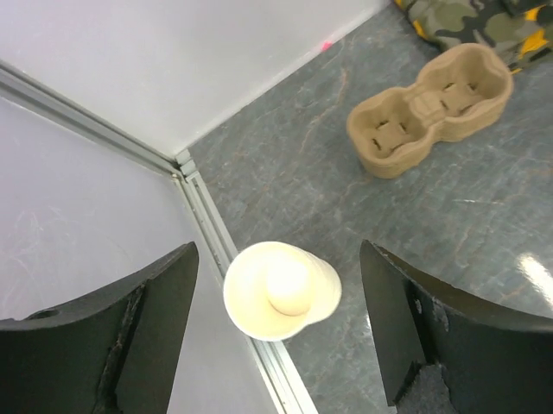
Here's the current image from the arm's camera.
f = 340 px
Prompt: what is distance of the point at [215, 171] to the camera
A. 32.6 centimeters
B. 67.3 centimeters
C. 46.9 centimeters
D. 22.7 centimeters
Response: B. 67.3 centimeters

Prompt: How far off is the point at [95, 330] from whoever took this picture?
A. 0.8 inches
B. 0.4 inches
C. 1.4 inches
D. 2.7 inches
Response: D. 2.7 inches

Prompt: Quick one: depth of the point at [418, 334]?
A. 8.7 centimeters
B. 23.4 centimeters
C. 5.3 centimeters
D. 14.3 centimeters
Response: A. 8.7 centimeters

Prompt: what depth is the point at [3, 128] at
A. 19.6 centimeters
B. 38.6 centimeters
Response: B. 38.6 centimeters

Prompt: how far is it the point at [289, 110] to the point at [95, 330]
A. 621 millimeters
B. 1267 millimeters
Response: A. 621 millimeters

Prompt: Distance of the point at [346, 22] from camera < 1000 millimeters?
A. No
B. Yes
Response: B. Yes

